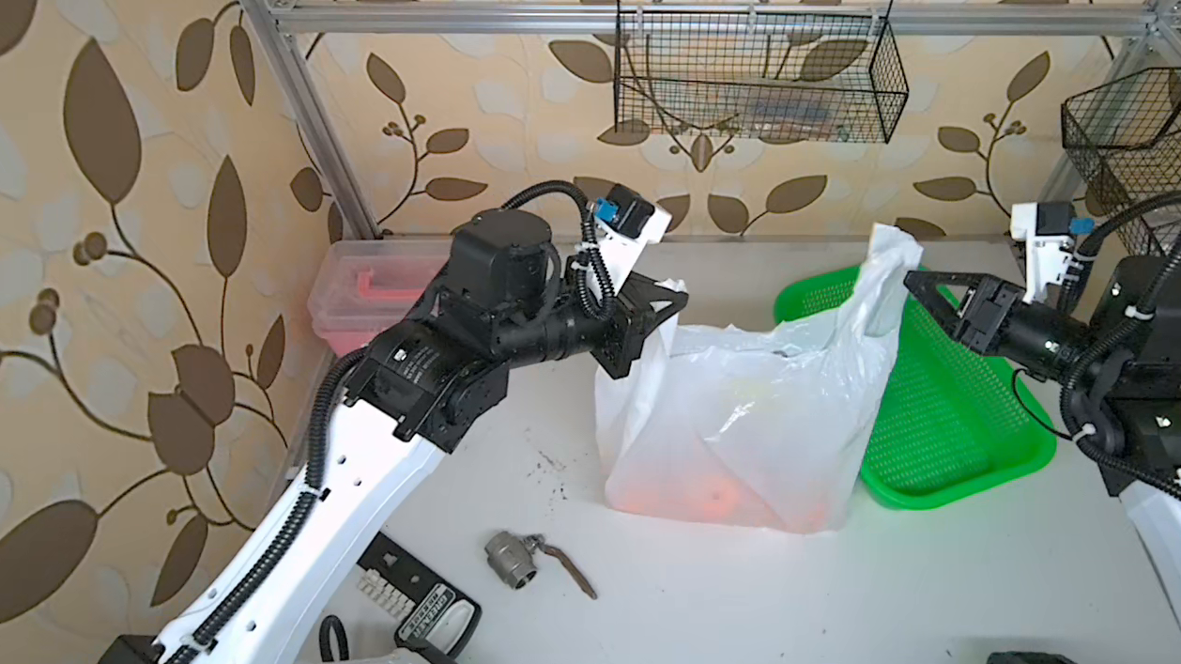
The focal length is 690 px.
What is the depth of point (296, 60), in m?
1.00
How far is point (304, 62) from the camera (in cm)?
101.2
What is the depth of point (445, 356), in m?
0.45
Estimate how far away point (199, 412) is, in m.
0.82
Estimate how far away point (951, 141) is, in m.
1.11
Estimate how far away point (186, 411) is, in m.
0.81
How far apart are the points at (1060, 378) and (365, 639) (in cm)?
79.0
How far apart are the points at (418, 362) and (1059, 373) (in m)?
0.51
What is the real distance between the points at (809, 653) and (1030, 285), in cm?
48.9
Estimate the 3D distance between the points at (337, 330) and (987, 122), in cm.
104.4
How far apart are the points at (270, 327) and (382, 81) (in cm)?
39.5
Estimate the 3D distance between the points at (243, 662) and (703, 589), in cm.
56.0
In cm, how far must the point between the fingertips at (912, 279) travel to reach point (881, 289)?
3.0
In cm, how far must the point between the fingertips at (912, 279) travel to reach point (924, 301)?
4.2
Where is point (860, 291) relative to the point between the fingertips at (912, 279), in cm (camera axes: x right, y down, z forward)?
-4.6, 1.2, 1.6
